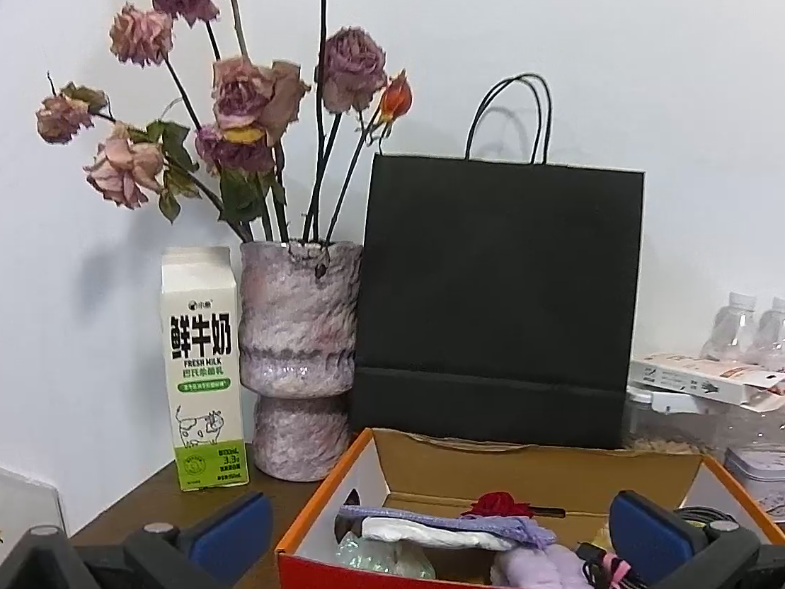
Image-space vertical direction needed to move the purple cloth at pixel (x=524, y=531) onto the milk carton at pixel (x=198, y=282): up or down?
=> up
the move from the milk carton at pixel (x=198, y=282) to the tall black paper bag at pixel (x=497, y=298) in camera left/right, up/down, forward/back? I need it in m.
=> right 0.275 m, down 0.017 m, forward 0.020 m
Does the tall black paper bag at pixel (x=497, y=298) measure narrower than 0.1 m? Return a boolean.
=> false
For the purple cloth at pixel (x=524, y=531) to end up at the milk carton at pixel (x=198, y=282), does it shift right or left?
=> left
